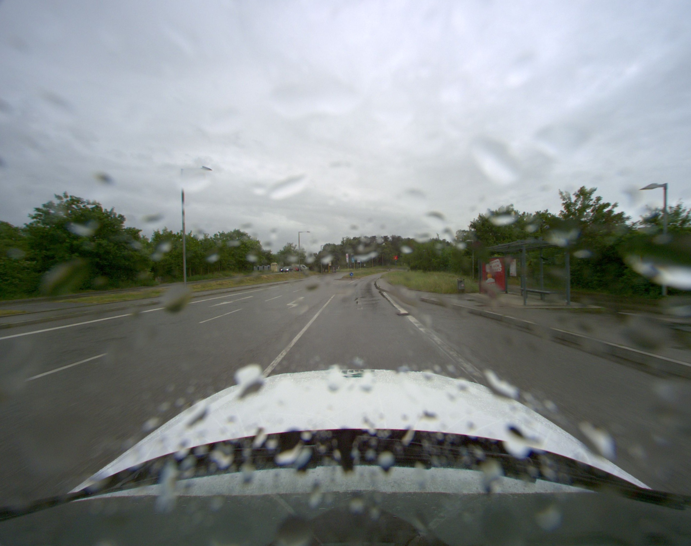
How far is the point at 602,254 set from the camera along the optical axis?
13.1 metres

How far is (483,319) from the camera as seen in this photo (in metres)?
7.76

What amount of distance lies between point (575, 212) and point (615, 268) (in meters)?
4.30

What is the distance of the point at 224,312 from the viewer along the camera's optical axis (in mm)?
9863

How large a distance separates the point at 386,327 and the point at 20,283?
2213 centimetres

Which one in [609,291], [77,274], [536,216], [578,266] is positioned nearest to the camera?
[609,291]

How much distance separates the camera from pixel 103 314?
950 cm

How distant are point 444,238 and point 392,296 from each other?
130ft

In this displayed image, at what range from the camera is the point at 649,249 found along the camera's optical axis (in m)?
11.4

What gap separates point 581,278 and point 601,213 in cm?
378

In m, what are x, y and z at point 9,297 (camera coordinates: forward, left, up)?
(14.64, 19.29, -1.43)

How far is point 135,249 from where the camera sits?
71.5 feet

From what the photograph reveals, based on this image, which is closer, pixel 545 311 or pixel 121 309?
pixel 545 311

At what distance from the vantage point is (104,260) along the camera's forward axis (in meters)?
19.3

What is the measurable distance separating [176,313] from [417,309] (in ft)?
30.2

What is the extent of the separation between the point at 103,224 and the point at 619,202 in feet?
108

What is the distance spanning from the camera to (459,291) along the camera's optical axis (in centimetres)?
1490

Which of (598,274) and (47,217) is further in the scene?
(47,217)

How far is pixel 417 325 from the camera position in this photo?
7.28 m

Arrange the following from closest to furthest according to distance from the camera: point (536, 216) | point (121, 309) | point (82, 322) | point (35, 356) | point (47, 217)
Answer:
point (35, 356)
point (82, 322)
point (121, 309)
point (47, 217)
point (536, 216)

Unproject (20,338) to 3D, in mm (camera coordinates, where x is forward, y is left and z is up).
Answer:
(6035, 7690, -1534)

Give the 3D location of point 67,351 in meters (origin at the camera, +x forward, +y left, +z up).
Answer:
(5.04, 5.52, -1.55)

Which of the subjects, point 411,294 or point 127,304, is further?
point 411,294
